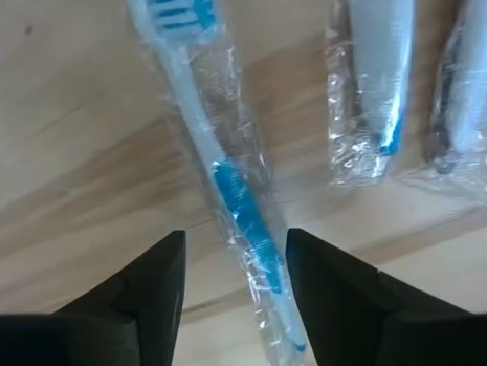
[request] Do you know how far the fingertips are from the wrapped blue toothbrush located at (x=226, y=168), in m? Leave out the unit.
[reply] 0.026
